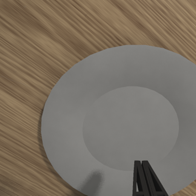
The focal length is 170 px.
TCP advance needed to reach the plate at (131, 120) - 5.6 centimeters.
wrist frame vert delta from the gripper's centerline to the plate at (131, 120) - Up 0.8 centimeters.
